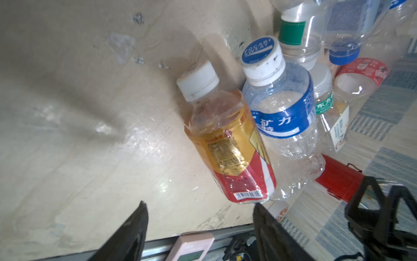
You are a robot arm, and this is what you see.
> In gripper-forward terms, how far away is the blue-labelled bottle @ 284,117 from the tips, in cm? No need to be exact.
5 cm in the pointing direction.
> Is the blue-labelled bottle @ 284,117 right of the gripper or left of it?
I'd say right.
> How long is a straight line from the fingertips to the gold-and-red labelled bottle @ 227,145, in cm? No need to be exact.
About 5 cm from the gold-and-red labelled bottle @ 227,145.
